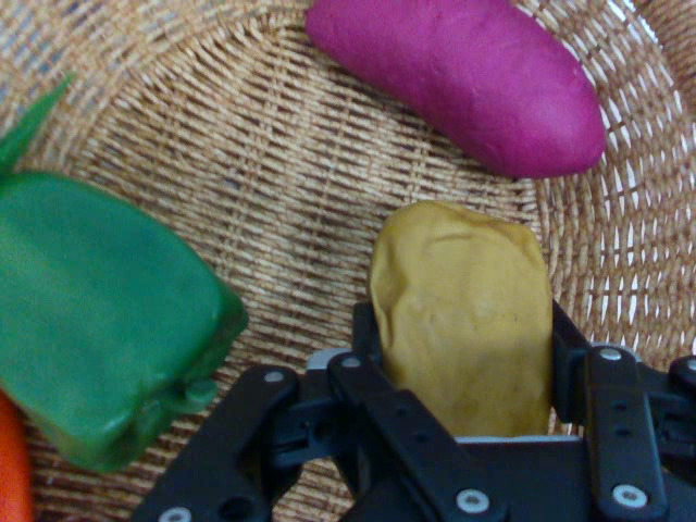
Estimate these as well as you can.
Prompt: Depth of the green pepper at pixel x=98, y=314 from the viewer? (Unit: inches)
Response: Depth: 6.7 in.

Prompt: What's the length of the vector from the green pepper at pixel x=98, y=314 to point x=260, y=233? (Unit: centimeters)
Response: Approximately 8.3 cm.

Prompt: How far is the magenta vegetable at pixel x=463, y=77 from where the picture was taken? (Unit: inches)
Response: 8.6 in, roughly.

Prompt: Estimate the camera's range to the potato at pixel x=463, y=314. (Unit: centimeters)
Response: Somewhere near 16.8 cm.

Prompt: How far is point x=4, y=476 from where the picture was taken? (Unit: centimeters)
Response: Roughly 18.6 cm from the viewpoint.

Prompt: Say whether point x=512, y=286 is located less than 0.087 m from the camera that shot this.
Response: No.

